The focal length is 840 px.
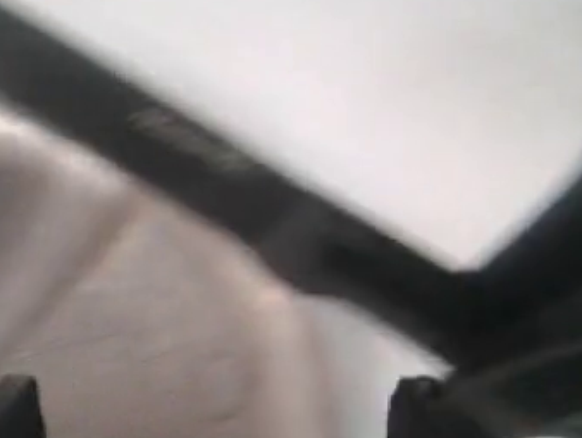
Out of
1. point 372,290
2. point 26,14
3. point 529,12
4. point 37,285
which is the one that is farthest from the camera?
point 529,12

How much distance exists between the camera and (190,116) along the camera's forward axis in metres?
0.339

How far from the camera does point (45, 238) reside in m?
0.290

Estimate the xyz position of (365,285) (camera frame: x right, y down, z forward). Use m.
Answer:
(0.015, 0.013, 0.170)

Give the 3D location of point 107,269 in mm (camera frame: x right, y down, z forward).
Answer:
(-64, 18, 291)

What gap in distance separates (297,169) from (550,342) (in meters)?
0.199

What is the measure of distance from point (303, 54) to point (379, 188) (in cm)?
7.3

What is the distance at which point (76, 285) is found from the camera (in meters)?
0.285

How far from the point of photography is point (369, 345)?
0.308 m

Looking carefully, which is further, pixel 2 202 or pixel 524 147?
pixel 524 147

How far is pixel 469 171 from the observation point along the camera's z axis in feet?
1.194

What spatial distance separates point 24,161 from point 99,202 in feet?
0.101

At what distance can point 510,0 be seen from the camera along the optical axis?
1.409ft

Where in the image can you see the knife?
[107,123]

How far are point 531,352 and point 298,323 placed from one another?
0.499 feet

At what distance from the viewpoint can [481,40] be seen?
0.409 m

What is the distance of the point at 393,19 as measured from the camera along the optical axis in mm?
400

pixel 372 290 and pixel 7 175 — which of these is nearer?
pixel 372 290

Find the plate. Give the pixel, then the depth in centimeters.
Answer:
[174, 338], 28.4 centimeters
